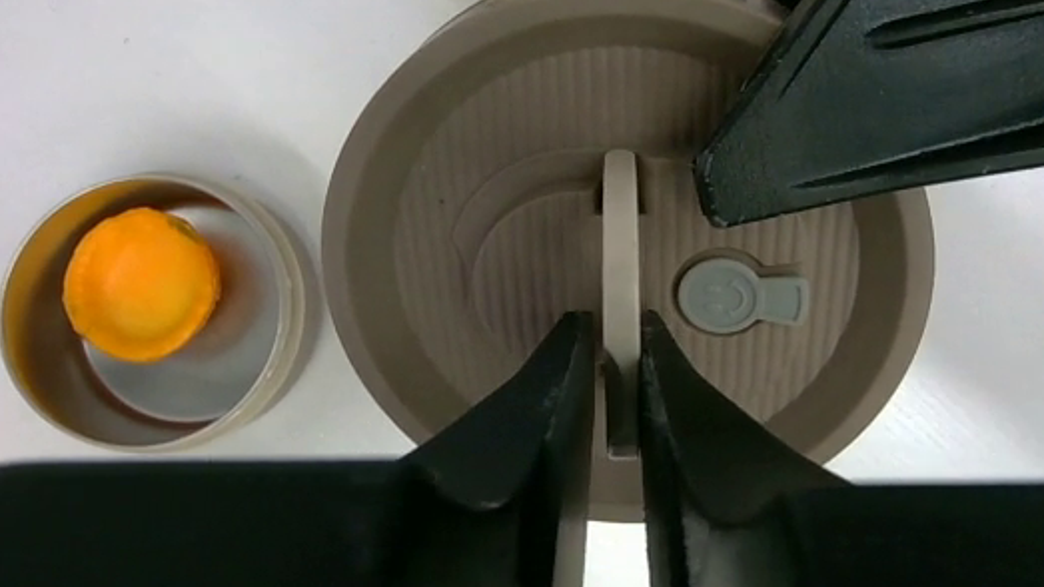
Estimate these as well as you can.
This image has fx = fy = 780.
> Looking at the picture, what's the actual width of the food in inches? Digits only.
2.5
